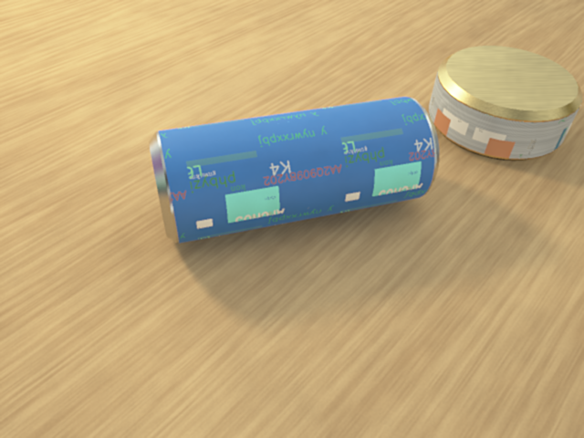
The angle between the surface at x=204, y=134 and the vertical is 88 degrees.
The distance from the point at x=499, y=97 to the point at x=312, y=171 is 13 cm.
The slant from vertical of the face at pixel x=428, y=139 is 47 degrees.
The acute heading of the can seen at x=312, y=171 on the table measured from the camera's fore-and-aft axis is 71 degrees.
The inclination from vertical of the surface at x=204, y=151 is 69 degrees.
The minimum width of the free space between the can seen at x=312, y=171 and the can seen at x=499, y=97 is 4 cm.
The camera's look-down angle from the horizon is 45 degrees.
